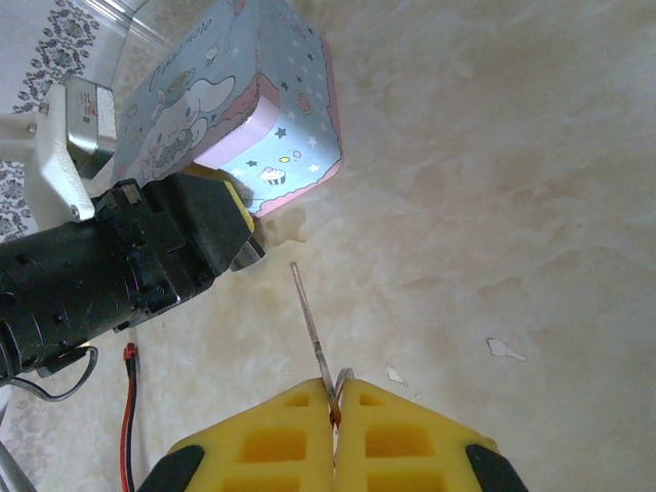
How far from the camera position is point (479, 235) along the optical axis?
0.614ft

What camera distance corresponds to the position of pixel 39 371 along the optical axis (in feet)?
0.573

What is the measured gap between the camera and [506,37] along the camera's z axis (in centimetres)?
20.6

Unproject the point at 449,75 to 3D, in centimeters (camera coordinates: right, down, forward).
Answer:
(6.7, -9.7, 22.3)

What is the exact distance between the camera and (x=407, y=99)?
23.8cm

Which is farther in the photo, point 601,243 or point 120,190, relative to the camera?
point 120,190

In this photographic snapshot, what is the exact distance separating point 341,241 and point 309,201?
0.045m

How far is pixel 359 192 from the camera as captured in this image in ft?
0.797

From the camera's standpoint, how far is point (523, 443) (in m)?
0.153

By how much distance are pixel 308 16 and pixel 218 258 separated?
0.794ft

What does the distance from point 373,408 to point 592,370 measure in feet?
0.367

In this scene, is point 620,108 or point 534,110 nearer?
point 620,108

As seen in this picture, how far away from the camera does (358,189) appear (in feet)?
0.801

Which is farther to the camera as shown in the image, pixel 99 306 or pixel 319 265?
pixel 319 265

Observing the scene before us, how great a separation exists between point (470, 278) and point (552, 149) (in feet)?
0.219

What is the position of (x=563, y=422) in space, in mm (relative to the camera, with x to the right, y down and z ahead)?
(86, 63, 146)

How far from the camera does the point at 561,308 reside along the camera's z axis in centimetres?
15.7
